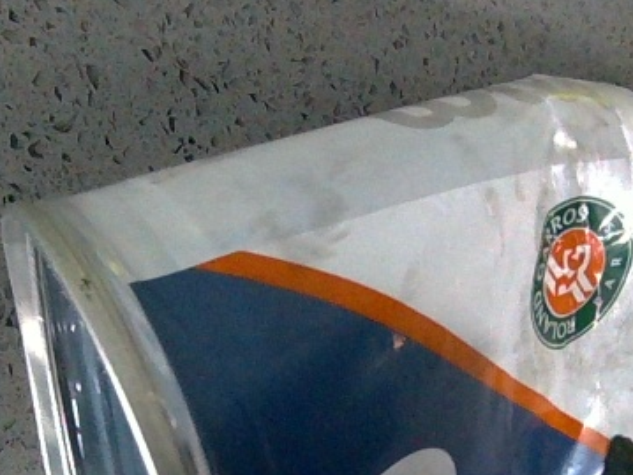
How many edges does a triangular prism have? A triangular prism has nine edges.
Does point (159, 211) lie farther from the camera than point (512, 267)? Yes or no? No.
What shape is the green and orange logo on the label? Round, like a circular badge
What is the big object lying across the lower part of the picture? A tennis ball can
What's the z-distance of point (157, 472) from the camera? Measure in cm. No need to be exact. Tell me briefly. From the lens, point (157, 472) is about 7 centimetres away.
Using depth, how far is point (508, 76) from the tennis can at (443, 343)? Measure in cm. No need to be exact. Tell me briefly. The tennis can at (443, 343) lies at a distance from point (508, 76) of about 12 centimetres.
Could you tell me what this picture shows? A clear plastic tube with a white, navy and orange label and a Roland Garros logo lies on its side on a speckled grey surface.
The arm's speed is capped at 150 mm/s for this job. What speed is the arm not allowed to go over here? The arm's speed is capped at 150 mm/s.
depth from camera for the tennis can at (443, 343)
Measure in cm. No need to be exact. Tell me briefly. Measured from the camera, the tennis can at (443, 343) is 10 centimetres away.
